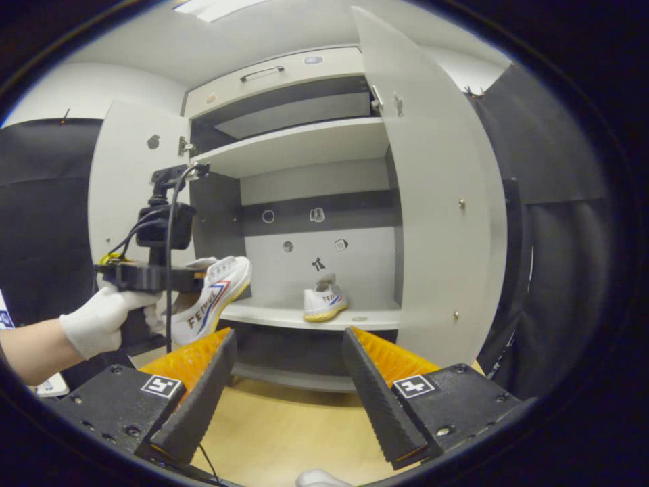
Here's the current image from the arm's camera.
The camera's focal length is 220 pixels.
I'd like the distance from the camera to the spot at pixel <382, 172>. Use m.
The camera sees the spot at pixel <382, 172> at a depth of 0.610 meters.

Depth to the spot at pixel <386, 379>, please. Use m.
The estimated depth of the spot at pixel <386, 379> from the camera is 0.082 meters.

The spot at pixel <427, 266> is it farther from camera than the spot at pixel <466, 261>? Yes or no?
Yes.

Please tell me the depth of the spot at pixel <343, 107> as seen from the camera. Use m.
The camera depth at the spot at pixel <343, 107> is 0.523 meters.

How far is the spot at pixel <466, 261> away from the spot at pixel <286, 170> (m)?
In the real scene, the spot at pixel <466, 261> and the spot at pixel <286, 170> are separated by 0.646 meters, point to point.

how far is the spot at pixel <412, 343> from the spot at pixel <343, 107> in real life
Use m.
A string stretched from the spot at pixel <343, 107> to the spot at pixel <412, 343> would measure 0.663 meters.

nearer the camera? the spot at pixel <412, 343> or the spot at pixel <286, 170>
For the spot at pixel <412, 343> versus the spot at pixel <286, 170>, closer to the camera is the spot at pixel <412, 343>.

